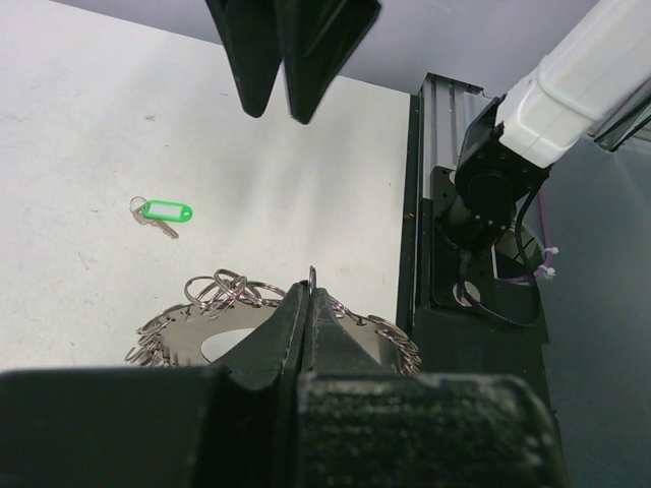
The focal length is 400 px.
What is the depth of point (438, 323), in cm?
39.1
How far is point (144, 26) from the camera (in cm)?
56.6
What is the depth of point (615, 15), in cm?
24.5
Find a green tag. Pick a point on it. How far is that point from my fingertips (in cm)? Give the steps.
Where the fingertips would meet: pixel (309, 294), depth ≈ 14.9 cm
Green tag: pixel (157, 208), depth ≈ 40.1 cm
Forward = object depth - fingertip depth = 40.1 - 14.9 = 25.2 cm
Right of the fingertips ≈ -16.2 cm
Down from the fingertips ≈ -5.7 cm
Total distance = √(forward² + right² + down²) = √(25.2² + (-16.2)² + (-5.7)²) = 30.5 cm
